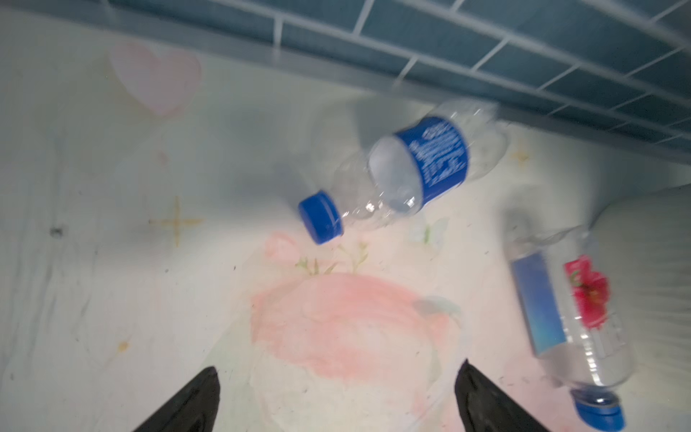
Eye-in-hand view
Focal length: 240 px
[request] If the frame were rotated by one half-turn, where would the blue label near (435, 143) sit relative to the red flower label near (588, 282), right or left?
[reply] right
[request] If this photo were printed on clear film and viewed from the back, would the blue label near (435, 143) be on the right or left of the red flower label near (588, 282)?
[reply] right
